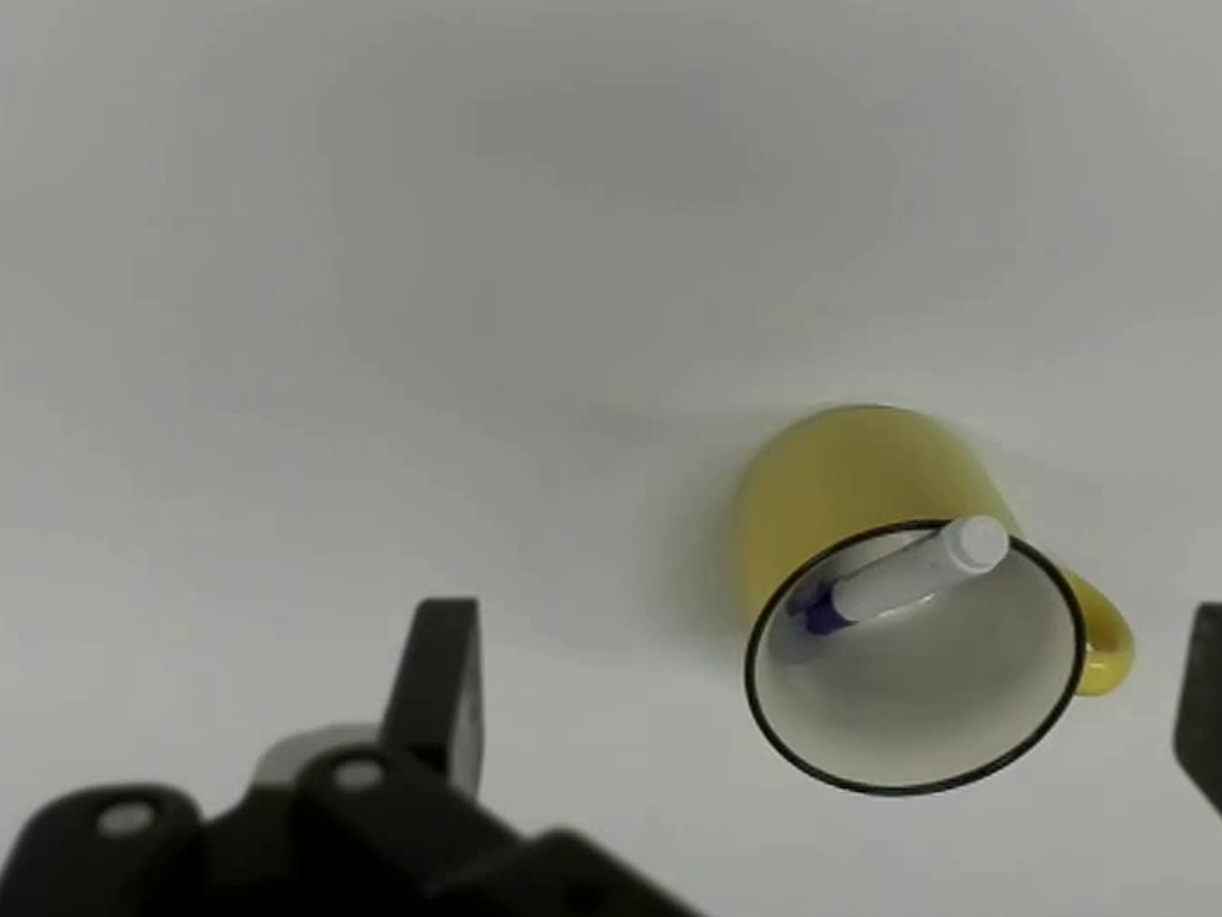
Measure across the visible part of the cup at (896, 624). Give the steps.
Real size ≈ 12.1 cm
Endpoints: (749, 465), (1018, 756)
Size in pixels = √((1018 - 749)² + (756 - 465)²) = 396 px
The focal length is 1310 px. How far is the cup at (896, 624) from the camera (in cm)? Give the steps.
Distance = focal length × real size / size in pixels = 1310 × 12.1 / 396 = 40.0 cm
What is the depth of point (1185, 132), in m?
0.380
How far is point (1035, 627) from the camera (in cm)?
38.7
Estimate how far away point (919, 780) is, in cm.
39.2
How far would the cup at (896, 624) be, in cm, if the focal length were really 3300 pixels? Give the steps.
Distance = focal length × real size / size in pixels = 3300 × 12.1 / 396 = 100.8 cm
